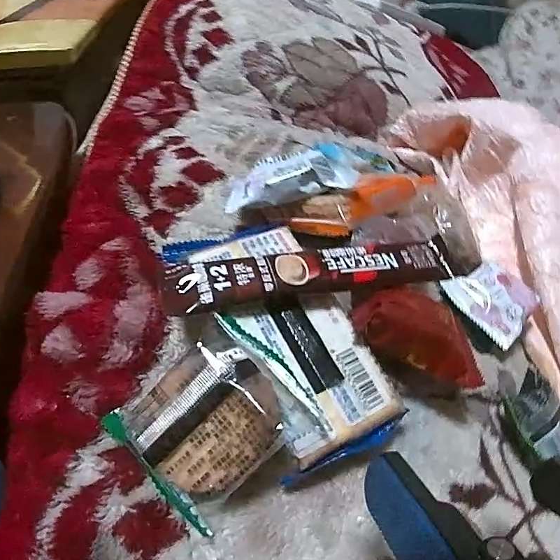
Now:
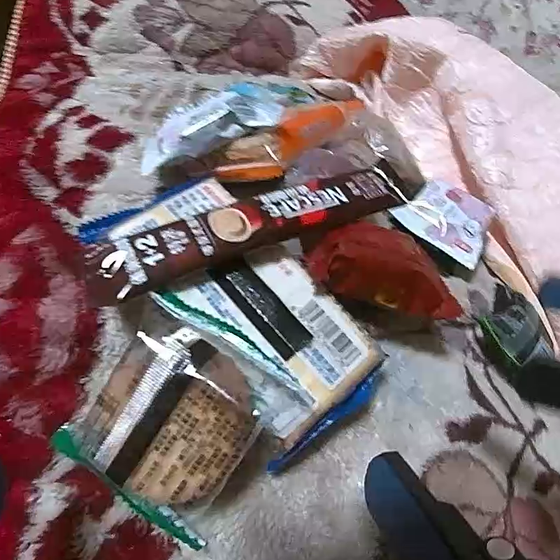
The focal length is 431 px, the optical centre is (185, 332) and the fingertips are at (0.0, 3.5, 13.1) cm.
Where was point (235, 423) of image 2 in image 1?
[261, 431]
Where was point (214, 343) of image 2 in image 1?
[258, 365]
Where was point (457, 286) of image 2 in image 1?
[488, 363]
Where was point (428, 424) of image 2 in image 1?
[433, 480]
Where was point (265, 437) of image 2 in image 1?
[284, 454]
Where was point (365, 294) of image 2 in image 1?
[398, 352]
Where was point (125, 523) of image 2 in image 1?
[148, 502]
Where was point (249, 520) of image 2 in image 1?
[254, 524]
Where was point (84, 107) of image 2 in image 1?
[184, 138]
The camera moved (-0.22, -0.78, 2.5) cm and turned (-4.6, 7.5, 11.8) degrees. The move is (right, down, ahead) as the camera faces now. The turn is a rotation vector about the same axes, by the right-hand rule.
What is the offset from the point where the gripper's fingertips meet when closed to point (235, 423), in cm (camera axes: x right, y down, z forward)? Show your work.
Same point in image 1: (261, 431)
Lens distortion: small
With the camera's turn undone = (261, 431) rotated by (4.6, -7.5, -11.8) degrees = (218, 383)
Disparity in y = 383 - 423 = -40 px
Pixels from centre = 383 - 332 = 51 px
Depth = (focal length * move down - pixels from centre * move ahead) / disparity = (431 * (-0.78) - 51 * 2.5) / (-40) = (-336.18 - 127.5) / (-40) = -463.68 / (-40) = 11.6 cm
Right of the camera = (x - centre x) * depth / focal length = (235 - 185) * 11.6 / 431 = 1.3 cm
Down from the camera = (y - centre y) * depth / focal length = (423 - 332) * 11.6 / 431 = 2.4 cm
Offset = (right, down, depth) - fingertips = (1.3, 2.4, 11.6) - (0.0, 3.5, 13.1) = (1.3, -1.1, -1.5) cm
If I closed now, would that point be between the fingertips? maybe
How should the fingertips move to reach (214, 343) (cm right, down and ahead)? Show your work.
Same point in image 1: (258, 365)
Lens distortion: small
With the camera's turn undone = (258, 365) rotated by (4.6, -7.5, -11.8) degrees = (203, 321)
Disparity in y = 321 - 343 = -22 px
Pixels from centre = 321 - 332 = -11 px
Depth = (focal length * move down - pixels from centre * move ahead) / disparity = (431 * (-0.78) - (-11) * 2.5) / (-22) = (-336.18 - (-27.5)) / (-22) = -308.68 / (-22) = 14.0 cm
Right of the camera = (x - centre x) * depth / focal length = (214 - 185) * 14.0 / 431 = 0.9 cm
Down from the camera = (y - centre y) * depth / focal length = (343 - 332) * 14.0 / 431 = 0.4 cm
Offset = (right, down, depth) - fingertips = (0.9, 0.4, 14.0) - (0.0, 3.5, 13.1) = (0.9, -3.1, 0.9) cm
If I closed now, would that point be between the fingertips? no
